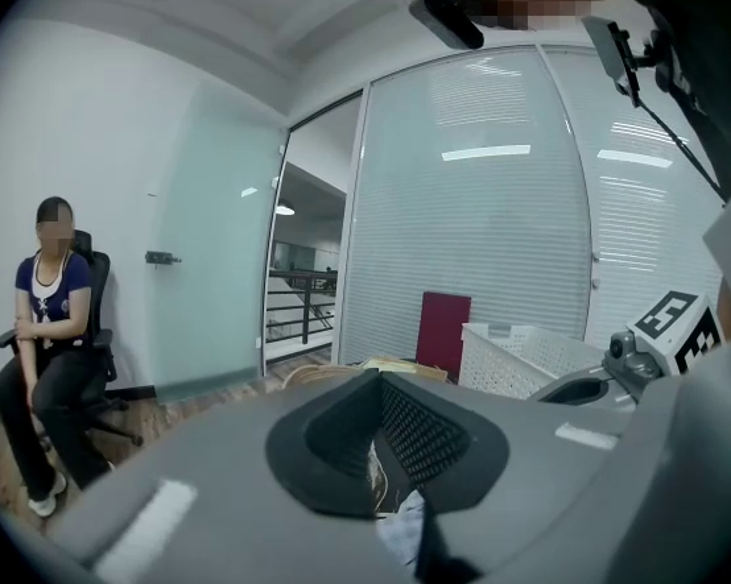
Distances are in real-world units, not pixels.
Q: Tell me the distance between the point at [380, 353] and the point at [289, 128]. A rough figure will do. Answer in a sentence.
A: The real-world distance between the point at [380, 353] and the point at [289, 128] is approximately 85 inches.
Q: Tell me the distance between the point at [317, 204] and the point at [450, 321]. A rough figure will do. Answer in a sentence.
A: The real-world distance between the point at [317, 204] and the point at [450, 321] is approximately 98 inches.
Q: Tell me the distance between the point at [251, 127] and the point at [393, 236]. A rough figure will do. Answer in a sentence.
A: The real-world distance between the point at [251, 127] and the point at [393, 236] is approximately 65 inches.
